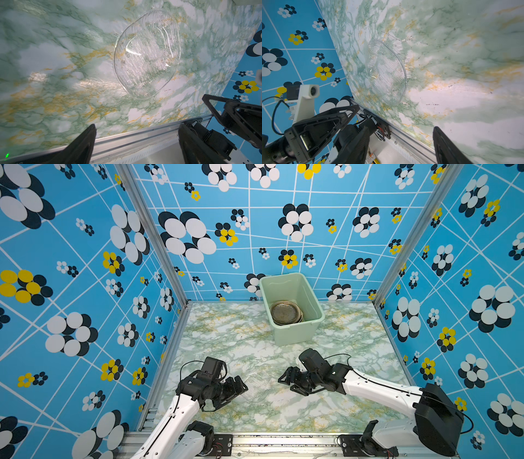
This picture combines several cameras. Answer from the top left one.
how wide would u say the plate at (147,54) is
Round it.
Approx. 17 cm.
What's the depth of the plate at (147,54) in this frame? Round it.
Approx. 18 cm.
